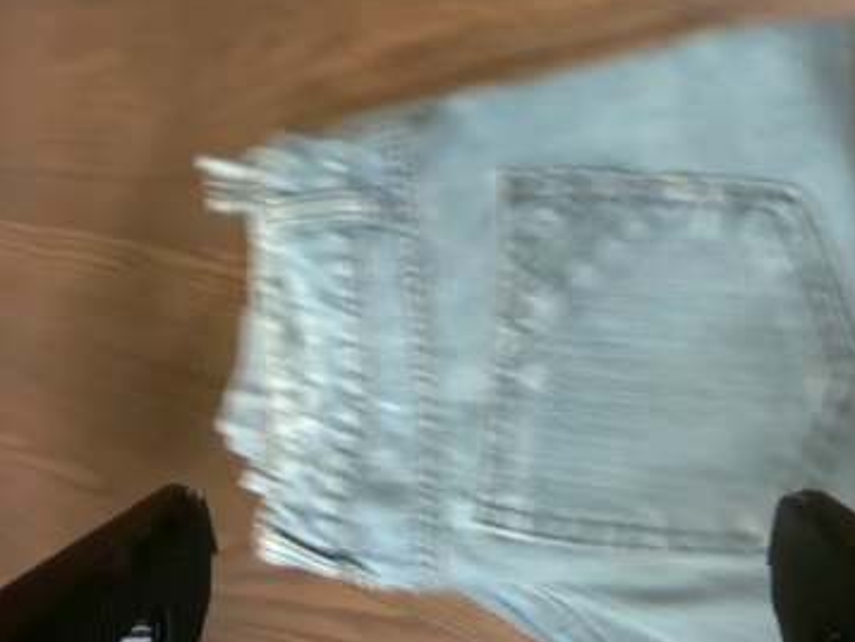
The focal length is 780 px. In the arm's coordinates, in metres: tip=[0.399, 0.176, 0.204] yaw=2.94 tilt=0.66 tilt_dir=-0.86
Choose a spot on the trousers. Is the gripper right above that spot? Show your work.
Trousers: at (556, 367)
Spot straight below the gripper: (802, 326)
Gap right in the image ≈ -0.091 m
Gap up in the image ≈ -0.023 m
Image right, in the arm's axes = (cos(yaw), sin(yaw)) = (cos(2.94), sin(2.94)) = (-0.980, 0.200)
Image up, in the arm's axes = (-sin(yaw), cos(yaw)) = (-0.200, -0.980)
Move = gap right × image right + gap up × image up = -0.091 × (-0.980, 0.200) + (-0.023) × (-0.200, -0.980) = (0.094, 0.004) m
New position = tip + move = (0.399, 0.176) + (0.094, 0.004) = (0.493, 0.180) m
Length of the move = √(0.094² + 0.004²) = 0.094 m
Lined up (within 0.02 m)? 0.094 ≥ 0.02, so no
